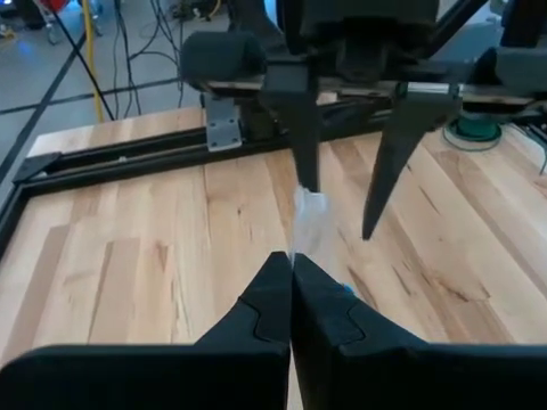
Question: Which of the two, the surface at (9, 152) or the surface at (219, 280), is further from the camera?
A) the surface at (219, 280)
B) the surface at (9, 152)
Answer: B

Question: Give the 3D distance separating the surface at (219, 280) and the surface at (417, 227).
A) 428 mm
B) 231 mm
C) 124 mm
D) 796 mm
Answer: B

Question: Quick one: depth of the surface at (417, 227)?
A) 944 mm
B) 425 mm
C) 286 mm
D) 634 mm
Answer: B

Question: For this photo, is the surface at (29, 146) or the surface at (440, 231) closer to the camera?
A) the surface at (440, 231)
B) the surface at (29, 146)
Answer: A

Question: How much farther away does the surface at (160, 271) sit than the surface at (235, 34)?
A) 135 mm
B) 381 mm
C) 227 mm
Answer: C

